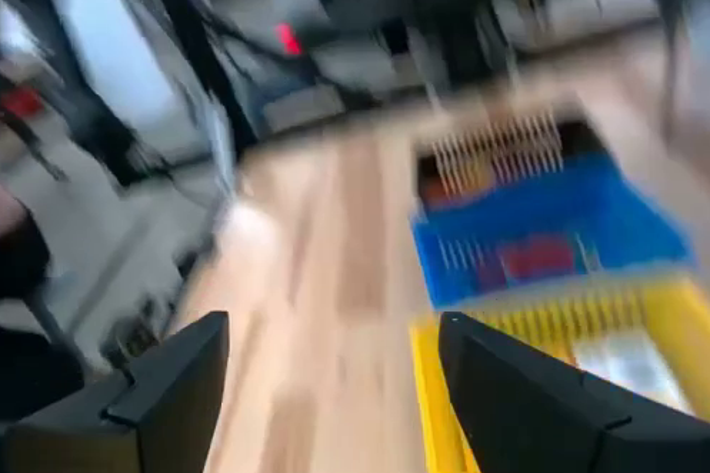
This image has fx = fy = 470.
> From the camera, how far is the blue basket at (567,225) (inches)? Answer in a sentence.
Relative to the camera, the blue basket at (567,225) sits at a depth of 14.6 inches.
> Quick one: lateral offset from the jaws to the yellow basket at (663,306) (inches)? Answer in a sentence.
Taken left-right from the claw, the yellow basket at (663,306) is located 7.9 inches right.
> Tell me the along-axis distance from the gripper's tips to the yellow basket at (663,306). Give it in inches. Answer in a sentence.
Along the tool axis, the yellow basket at (663,306) sits beyond the tool tip by 5.4 inches.
> Is the blue basket at (567,225) rightward of where the gripper currently is? Return a boolean.
True
